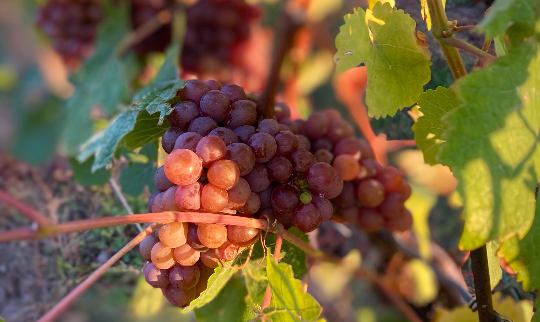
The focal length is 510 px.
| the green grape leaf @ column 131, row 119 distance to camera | 23 cm. |
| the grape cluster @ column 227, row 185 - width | 9 cm. |
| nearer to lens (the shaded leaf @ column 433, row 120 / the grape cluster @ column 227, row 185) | The grape cluster. |
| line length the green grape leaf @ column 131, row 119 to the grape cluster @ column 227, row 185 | 7 cm. |
